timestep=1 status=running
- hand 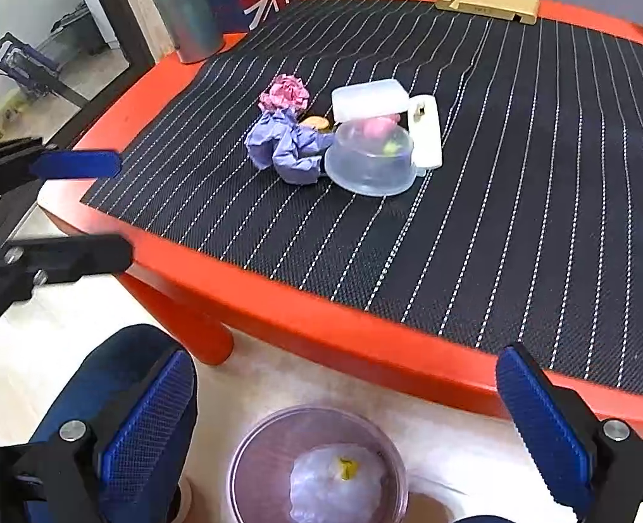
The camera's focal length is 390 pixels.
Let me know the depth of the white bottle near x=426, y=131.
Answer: ~0.258 m
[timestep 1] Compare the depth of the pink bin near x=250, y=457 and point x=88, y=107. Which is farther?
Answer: point x=88, y=107
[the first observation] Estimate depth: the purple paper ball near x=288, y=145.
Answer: ~0.232 m
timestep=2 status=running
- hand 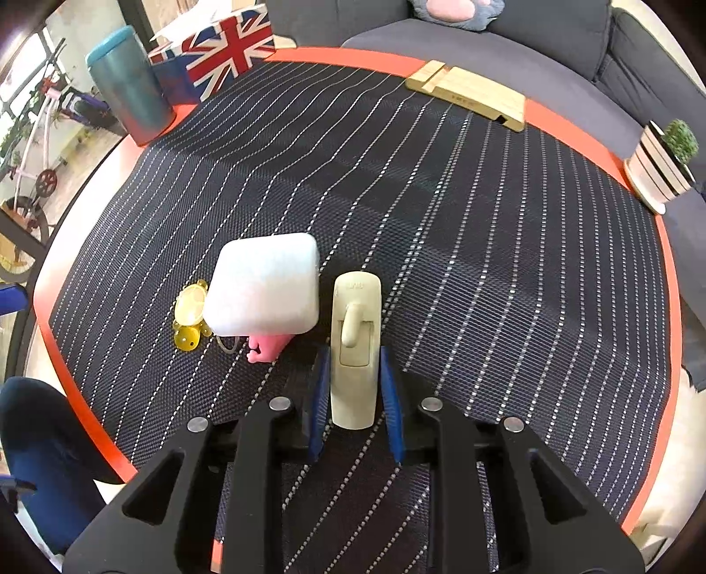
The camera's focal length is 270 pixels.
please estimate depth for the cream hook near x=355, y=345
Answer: ~0.118 m
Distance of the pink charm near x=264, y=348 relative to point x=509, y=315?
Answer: ~0.132 m
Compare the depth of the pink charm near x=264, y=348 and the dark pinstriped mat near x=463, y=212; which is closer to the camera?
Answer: the pink charm
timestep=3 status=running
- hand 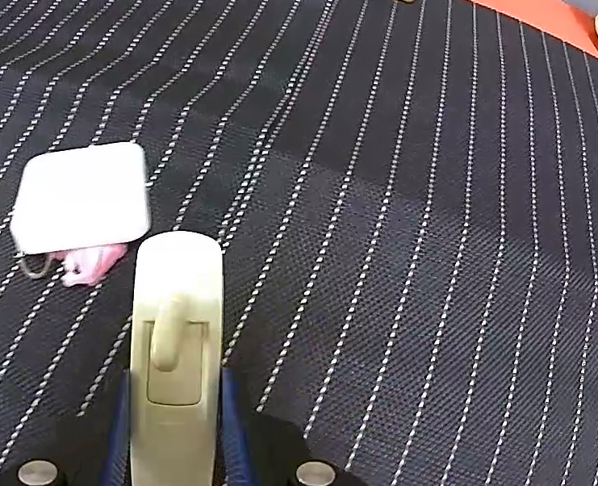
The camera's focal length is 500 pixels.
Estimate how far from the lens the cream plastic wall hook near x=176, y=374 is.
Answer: ~0.114 m
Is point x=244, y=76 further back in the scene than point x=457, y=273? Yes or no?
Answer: yes
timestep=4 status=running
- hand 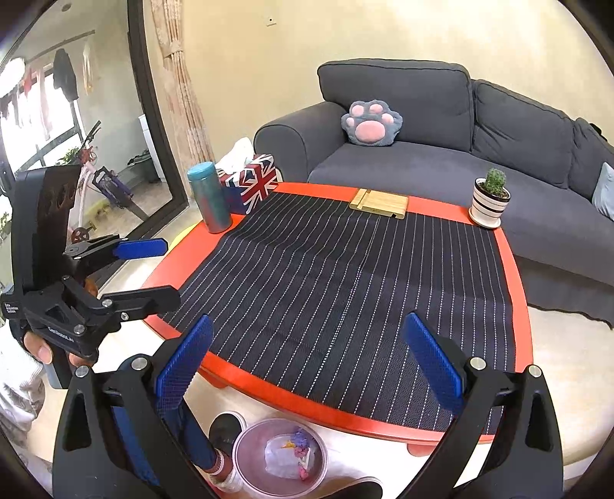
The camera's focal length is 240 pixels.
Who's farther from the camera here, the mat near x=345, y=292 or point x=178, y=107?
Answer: point x=178, y=107
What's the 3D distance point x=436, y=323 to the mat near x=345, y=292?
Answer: ~0.149 m
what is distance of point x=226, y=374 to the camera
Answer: ~0.271 m
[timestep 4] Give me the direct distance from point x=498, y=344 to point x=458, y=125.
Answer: ~1.046 m
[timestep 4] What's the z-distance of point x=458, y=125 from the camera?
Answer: ~0.846 m
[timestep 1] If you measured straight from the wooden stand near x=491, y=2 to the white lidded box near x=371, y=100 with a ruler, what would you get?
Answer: ~0.271 m
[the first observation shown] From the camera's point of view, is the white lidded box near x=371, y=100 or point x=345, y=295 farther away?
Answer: the white lidded box near x=371, y=100
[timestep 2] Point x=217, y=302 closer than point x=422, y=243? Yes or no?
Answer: yes
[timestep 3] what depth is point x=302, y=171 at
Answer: ~0.229 m
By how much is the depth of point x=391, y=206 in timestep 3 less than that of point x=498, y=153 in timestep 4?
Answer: 0.543 m
